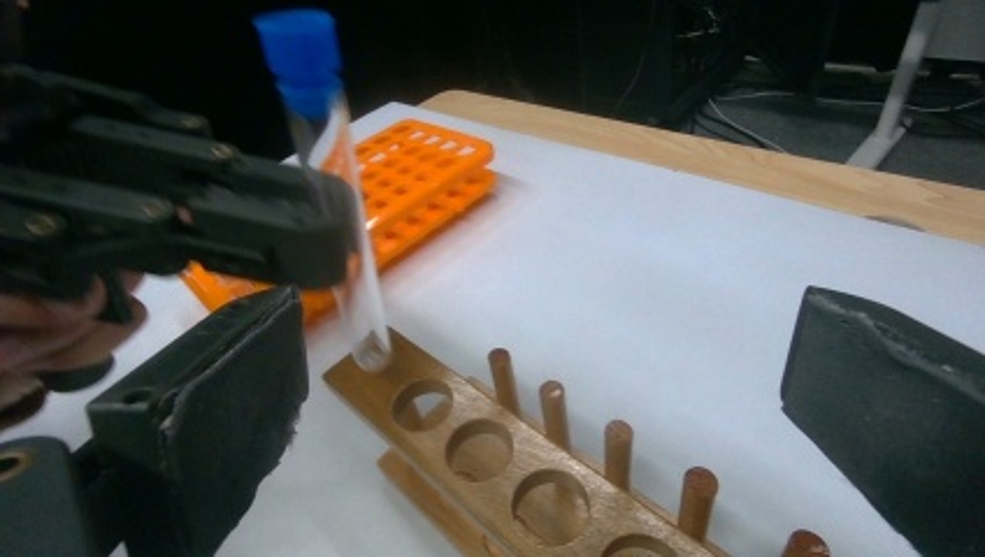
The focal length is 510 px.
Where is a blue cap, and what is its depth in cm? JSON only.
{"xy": [298, 40], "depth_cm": 10.6}
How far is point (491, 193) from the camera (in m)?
0.447
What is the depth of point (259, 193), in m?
0.147
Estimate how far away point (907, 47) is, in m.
1.280
